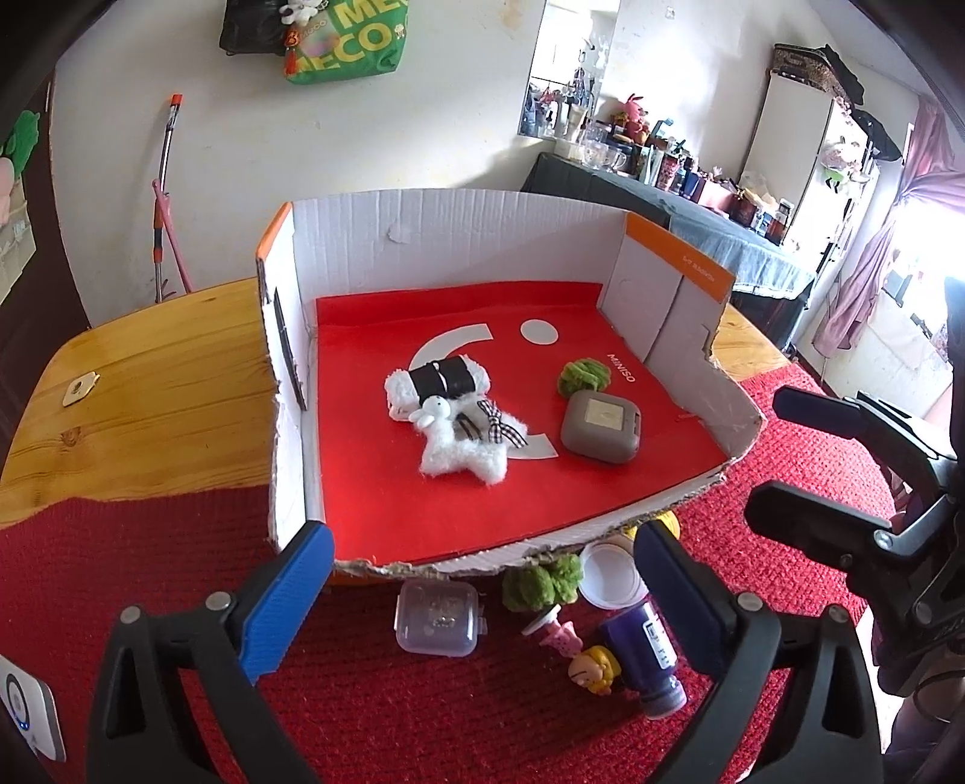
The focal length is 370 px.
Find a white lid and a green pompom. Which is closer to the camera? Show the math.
White lid: pixel (610, 582), depth: about 16.9 cm
Green pompom: pixel (582, 374), depth: about 23.8 cm
Depths: 16.9 < 23.8
Answer: white lid
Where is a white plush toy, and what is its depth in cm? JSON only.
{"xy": [461, 450], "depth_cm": 19.2}
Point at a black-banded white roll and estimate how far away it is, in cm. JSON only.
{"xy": [443, 376], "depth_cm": 22.0}
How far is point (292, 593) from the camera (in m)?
0.077
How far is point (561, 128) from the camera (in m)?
1.030
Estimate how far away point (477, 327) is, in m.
0.297
